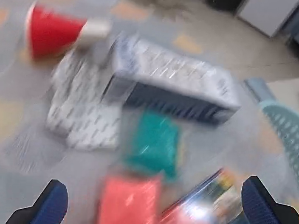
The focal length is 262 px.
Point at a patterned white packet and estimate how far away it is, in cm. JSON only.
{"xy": [83, 109], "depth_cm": 21.2}
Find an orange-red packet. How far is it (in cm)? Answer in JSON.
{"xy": [128, 223], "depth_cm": 15.4}
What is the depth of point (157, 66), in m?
0.234
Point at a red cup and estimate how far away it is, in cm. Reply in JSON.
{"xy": [51, 35], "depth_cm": 19.8}
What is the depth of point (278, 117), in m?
0.540
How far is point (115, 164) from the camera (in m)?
0.206
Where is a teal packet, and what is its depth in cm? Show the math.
Position in the image: (155, 145)
Endpoints: (130, 137), (178, 152)
Size in pixels = √((178 - 130)² + (152 - 137)²) = 50 px
Actual size ≈ 4.0 cm
Depth = focal length × actual size / size in pixels = 262 × 4.0 / 50 = 21.0 cm
